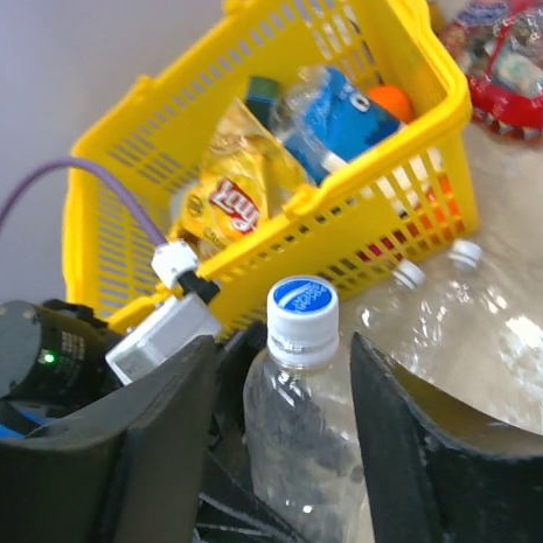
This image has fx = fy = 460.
(1) Which way, up or down in the image, would the bottle seen at (x=301, y=429) have to slide to end up at the yellow basket seen at (x=342, y=230)?
Options: up | down
Solution: up
(2) Assume the yellow basket seen at (x=342, y=230) stays where it is. Does the gripper need to move right to align with it?
Options: No | Yes
Solution: Yes
(3) hey, quick one: if someone slid the yellow basket seen at (x=342, y=230) over to the bottle seen at (x=301, y=429), would it be getting closer to the camera or farther from it?
Options: farther | closer
Solution: closer
